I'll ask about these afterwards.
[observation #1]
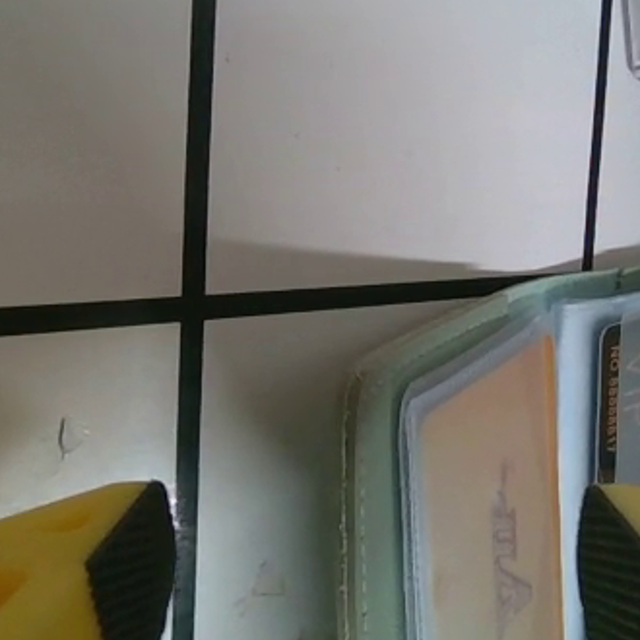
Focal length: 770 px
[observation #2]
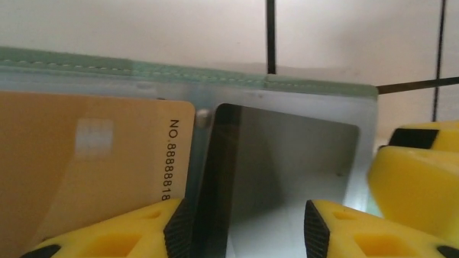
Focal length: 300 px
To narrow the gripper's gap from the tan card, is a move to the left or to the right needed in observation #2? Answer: left
